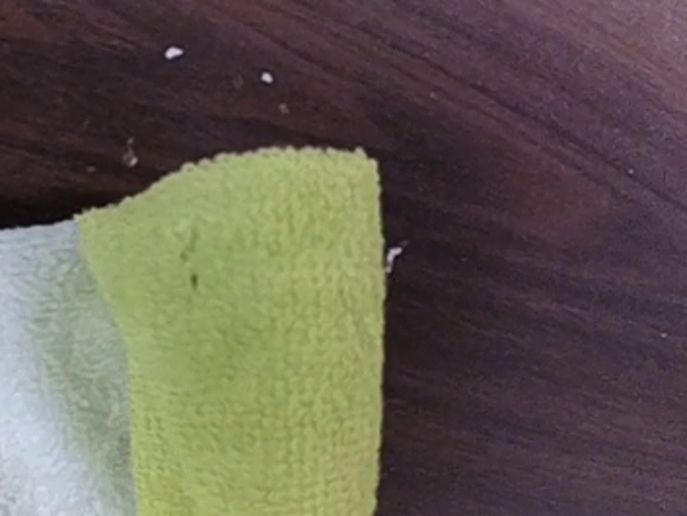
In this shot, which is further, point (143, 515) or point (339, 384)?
point (143, 515)

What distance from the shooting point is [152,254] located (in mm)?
92

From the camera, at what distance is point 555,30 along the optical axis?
0.17 m

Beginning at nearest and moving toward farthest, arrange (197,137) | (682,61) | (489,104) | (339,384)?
(339,384)
(197,137)
(489,104)
(682,61)

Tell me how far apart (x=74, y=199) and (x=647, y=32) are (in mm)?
165

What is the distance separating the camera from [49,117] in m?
0.13

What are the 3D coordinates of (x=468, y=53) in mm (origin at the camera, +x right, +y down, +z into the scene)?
(32, -51, 158)

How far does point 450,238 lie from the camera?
0.502ft

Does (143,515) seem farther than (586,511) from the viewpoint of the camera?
No

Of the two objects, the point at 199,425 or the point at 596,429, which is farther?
the point at 596,429

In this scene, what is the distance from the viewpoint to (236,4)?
142mm

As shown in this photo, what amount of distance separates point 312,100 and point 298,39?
0.049 feet

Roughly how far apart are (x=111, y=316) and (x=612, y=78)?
14.4cm

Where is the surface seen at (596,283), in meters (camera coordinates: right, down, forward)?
(0.066, 0.006, 0.164)

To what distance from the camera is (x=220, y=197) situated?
83 millimetres

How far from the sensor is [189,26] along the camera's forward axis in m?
0.14

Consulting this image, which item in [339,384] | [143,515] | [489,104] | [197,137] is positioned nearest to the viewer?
[339,384]

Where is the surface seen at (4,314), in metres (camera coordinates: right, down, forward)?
(-0.061, 0.010, 0.109)

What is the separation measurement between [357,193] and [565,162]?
0.10 metres

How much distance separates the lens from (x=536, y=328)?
0.16 m

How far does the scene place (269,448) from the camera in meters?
0.08

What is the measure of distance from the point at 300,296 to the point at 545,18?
0.13 metres
